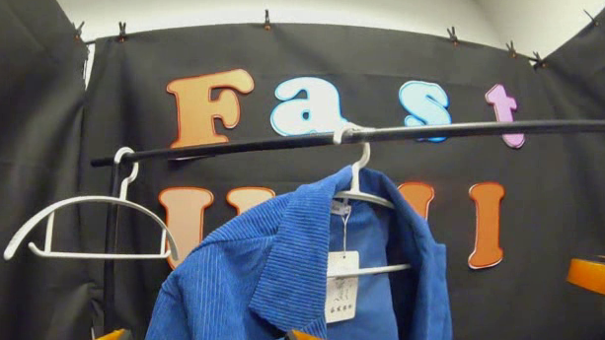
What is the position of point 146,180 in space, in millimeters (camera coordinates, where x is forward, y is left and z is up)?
(833, 449, -35)

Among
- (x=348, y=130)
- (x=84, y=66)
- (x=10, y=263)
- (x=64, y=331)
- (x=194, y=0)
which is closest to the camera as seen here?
(x=348, y=130)

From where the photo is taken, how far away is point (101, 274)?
77.6 centimetres

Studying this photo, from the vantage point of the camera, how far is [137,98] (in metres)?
0.913

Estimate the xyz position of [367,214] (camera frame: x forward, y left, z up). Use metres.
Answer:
(0.368, -0.079, -0.058)

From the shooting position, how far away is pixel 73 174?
777mm

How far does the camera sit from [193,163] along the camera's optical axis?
85.6 cm

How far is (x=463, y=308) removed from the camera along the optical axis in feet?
2.588

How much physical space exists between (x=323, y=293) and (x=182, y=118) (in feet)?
2.654

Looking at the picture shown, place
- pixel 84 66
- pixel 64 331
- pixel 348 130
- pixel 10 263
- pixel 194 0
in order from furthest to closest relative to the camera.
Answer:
pixel 194 0 > pixel 84 66 > pixel 64 331 > pixel 10 263 > pixel 348 130

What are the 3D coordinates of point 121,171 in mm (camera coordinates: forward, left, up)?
(431, 278, -2)

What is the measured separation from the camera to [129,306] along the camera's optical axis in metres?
0.802

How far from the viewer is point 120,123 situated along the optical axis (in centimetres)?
90.0

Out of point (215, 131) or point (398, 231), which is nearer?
point (398, 231)

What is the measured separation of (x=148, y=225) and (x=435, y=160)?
2.927ft

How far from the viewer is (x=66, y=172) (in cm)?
75.0

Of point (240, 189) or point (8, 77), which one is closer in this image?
point (8, 77)

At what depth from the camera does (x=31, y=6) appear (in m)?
0.499

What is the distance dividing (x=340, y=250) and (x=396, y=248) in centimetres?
9.4

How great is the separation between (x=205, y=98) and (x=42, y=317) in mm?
881

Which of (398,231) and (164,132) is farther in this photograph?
(164,132)

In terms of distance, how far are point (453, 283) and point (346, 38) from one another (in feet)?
3.127

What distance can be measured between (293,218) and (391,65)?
2.986ft
